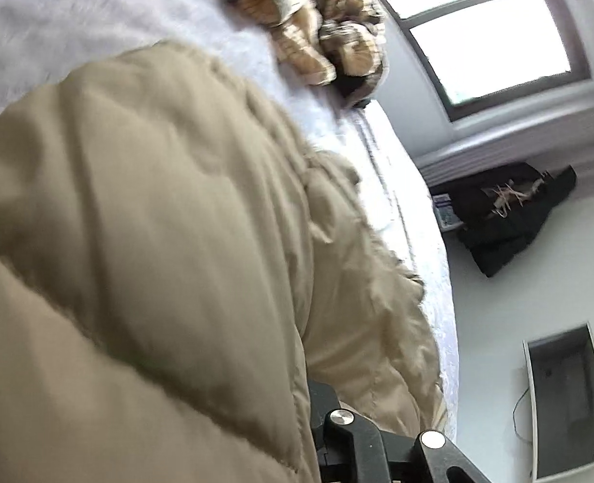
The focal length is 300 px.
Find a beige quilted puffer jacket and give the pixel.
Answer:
[126, 253]

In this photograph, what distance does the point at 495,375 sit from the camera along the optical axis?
43.90 inches

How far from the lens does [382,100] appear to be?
1483 mm

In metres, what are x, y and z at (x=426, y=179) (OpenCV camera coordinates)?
(0.763, -0.376, 1.627)

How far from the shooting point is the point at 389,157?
2.548ft

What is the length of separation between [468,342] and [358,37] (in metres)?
1.457

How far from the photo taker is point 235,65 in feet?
0.991

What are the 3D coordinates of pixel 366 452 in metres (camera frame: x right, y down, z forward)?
(0.019, 0.051, 0.059)

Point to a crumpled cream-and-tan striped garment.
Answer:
[314,25]

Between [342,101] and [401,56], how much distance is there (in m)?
1.069

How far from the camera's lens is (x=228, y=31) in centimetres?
32.9

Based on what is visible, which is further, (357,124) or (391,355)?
(357,124)

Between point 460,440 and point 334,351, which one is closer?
point 334,351

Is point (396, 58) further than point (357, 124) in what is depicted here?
Yes

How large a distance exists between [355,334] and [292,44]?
548mm

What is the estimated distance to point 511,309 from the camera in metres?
1.269

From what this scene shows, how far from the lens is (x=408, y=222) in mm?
709

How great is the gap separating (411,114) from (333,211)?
164.5cm

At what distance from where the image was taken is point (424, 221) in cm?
95.1
